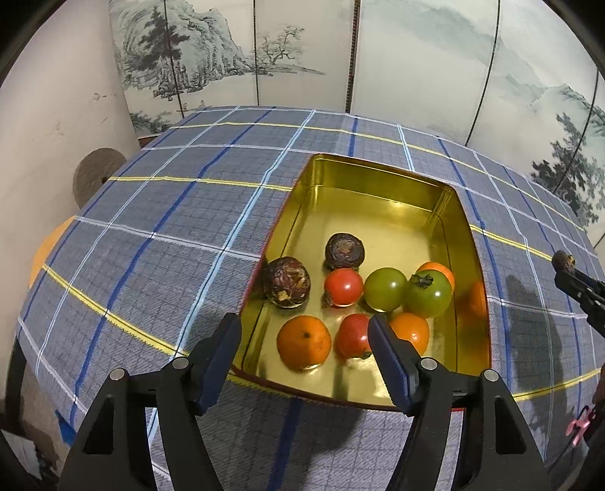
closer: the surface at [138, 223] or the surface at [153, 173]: the surface at [138, 223]
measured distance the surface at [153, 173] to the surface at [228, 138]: 15.3 cm
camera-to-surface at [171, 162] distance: 33.8 cm
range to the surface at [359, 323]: 15.3 cm
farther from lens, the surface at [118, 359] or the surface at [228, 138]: the surface at [228, 138]
